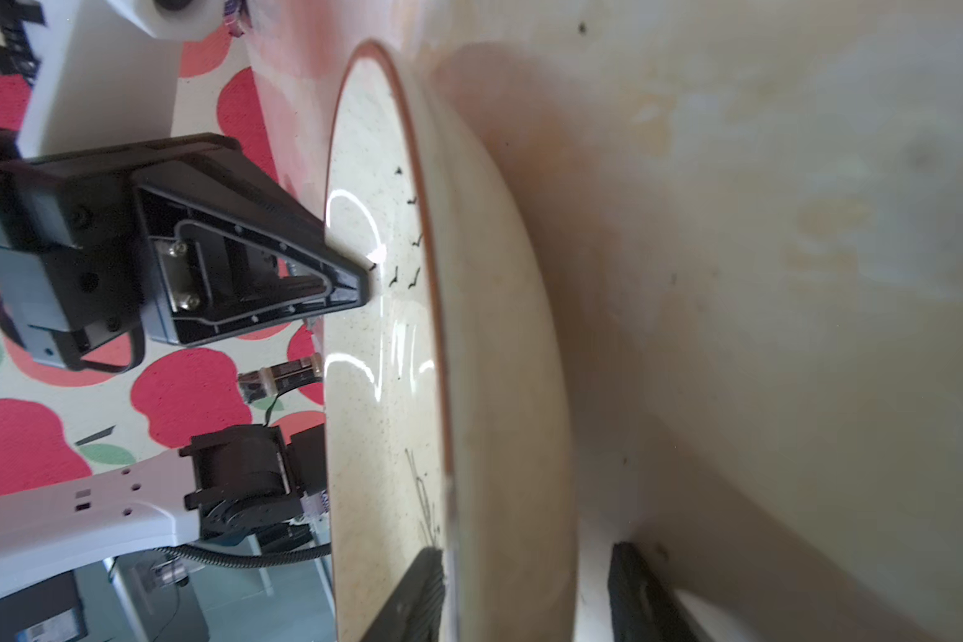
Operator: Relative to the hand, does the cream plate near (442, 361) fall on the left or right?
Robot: Left.
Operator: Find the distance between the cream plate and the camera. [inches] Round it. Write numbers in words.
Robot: Two inches.
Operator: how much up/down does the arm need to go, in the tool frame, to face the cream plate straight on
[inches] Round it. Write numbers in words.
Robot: Up by two inches.
